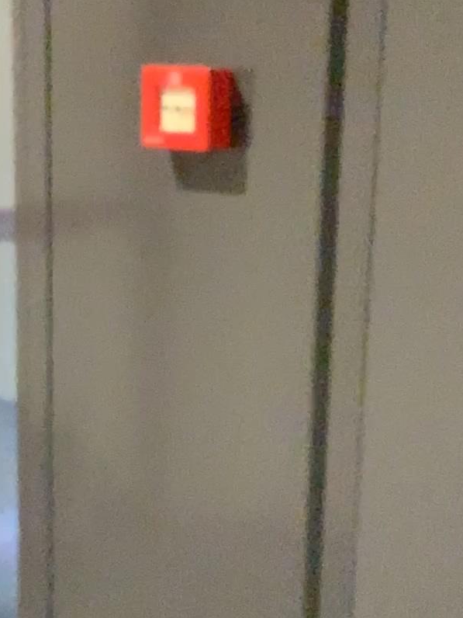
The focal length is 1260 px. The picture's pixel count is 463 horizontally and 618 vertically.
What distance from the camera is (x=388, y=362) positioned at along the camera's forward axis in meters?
1.32

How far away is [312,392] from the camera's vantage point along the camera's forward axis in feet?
4.43

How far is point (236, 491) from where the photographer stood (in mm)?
1426

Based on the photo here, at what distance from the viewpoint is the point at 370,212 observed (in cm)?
130

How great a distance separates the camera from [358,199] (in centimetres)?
130

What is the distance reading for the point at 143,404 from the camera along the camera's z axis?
1.48m

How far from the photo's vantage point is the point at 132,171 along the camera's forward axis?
144 cm
